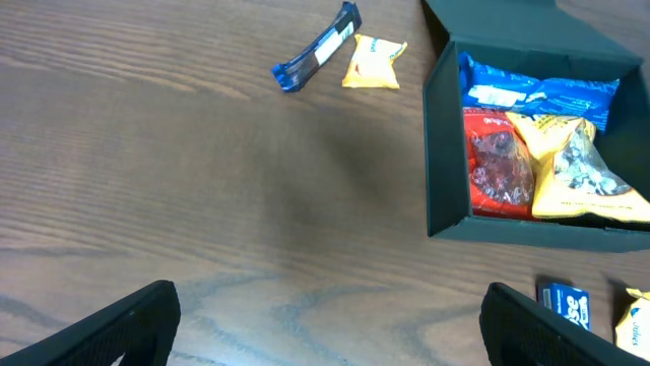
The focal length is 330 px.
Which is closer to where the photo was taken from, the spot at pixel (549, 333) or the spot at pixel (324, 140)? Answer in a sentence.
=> Pretty sure it's the spot at pixel (549, 333).
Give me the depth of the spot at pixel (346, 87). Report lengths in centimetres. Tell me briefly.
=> 38.3 centimeters or so.
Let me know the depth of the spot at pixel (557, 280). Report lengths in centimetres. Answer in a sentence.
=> It's roughly 32.6 centimeters from the lens.
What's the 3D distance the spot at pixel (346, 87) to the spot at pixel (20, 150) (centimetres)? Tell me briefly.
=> approx 34.2 centimeters
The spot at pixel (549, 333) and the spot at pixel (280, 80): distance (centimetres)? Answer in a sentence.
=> It's about 33.8 centimeters.
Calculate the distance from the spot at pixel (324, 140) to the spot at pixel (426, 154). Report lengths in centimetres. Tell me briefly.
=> About 11.2 centimeters.
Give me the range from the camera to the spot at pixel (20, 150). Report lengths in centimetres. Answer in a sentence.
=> It's 32.6 centimeters away.
